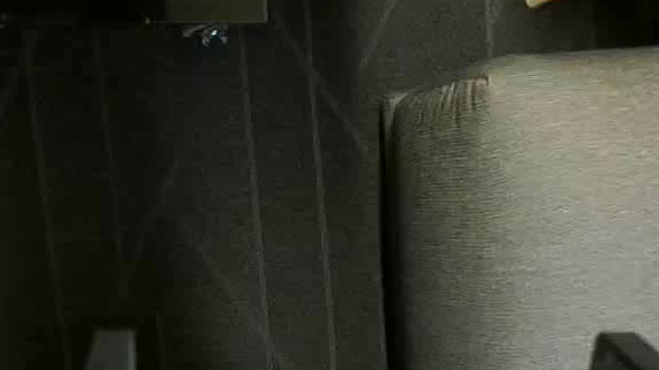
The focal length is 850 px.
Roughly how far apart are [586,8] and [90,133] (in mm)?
797

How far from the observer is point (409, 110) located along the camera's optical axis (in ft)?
3.764

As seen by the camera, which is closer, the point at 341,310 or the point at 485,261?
the point at 485,261

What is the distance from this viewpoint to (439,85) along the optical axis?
3.747 ft

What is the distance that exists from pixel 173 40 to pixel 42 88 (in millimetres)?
196

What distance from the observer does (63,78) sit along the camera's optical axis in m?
1.148

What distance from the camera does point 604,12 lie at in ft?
4.726

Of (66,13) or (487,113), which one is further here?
(66,13)

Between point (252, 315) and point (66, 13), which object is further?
point (252, 315)

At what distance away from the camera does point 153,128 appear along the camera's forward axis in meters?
1.191

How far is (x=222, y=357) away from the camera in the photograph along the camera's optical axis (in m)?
1.216

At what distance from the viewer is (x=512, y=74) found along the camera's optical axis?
104.5 cm

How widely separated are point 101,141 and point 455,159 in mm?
480

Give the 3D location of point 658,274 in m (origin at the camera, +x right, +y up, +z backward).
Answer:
(0.378, -0.109, -1.053)

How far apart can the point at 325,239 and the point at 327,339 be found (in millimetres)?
151

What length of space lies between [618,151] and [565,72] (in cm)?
10.9

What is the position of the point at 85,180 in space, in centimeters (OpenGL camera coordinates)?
(-34.2, 0.8, -115.9)

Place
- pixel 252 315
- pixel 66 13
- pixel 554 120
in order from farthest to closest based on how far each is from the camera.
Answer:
pixel 252 315 → pixel 66 13 → pixel 554 120

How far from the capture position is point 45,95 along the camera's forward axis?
114.0 cm

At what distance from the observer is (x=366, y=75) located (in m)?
1.301

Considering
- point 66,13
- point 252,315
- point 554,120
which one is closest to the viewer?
point 554,120

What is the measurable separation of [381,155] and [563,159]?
0.929 feet

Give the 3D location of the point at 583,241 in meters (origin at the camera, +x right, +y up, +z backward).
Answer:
(0.286, -0.068, -1.024)
